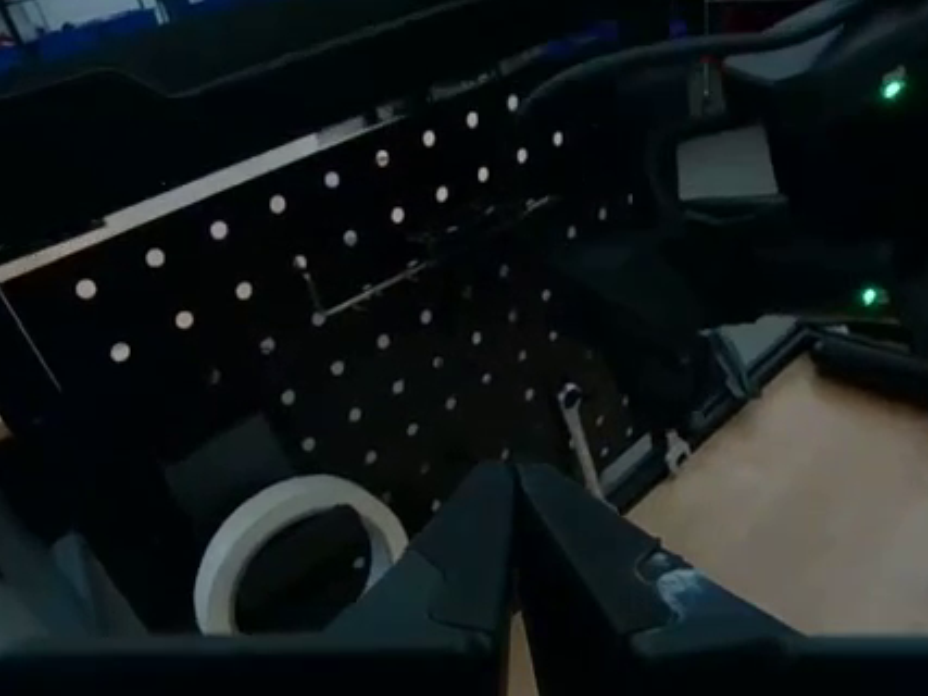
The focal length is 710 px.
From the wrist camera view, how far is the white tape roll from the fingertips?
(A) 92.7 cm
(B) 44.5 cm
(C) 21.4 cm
C
